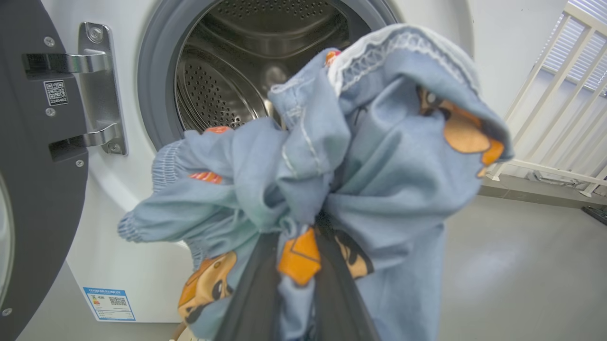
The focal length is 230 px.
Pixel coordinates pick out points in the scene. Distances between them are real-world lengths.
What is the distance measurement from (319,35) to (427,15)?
0.884 feet

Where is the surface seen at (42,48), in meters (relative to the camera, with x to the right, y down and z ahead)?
(-0.190, -0.083, 0.161)

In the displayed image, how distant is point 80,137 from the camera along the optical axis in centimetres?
21.4

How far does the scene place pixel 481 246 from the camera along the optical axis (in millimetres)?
871

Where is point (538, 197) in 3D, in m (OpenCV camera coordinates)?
(1.317, 0.206, 1.245)

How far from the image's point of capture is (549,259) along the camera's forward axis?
0.87 m

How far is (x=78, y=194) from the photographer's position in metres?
0.22

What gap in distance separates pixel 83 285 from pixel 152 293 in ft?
0.34

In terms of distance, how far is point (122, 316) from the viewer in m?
0.40

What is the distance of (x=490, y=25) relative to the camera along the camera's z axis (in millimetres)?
235

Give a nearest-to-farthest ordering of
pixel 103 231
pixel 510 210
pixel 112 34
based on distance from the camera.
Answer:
1. pixel 112 34
2. pixel 103 231
3. pixel 510 210

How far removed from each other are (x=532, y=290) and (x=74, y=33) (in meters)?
1.22

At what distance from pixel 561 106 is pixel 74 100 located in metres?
1.73

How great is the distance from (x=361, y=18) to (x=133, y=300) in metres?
0.54

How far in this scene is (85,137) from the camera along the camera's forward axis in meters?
0.22

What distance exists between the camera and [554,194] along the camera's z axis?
1.26m

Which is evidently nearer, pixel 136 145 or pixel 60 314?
pixel 136 145

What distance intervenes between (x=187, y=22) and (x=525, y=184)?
177.3 centimetres

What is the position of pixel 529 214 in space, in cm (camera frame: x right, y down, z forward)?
(117.9, 27.9, 115.9)

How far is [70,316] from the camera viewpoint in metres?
0.39

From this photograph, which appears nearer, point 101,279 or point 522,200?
point 101,279

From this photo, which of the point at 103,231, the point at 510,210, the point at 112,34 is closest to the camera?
the point at 112,34
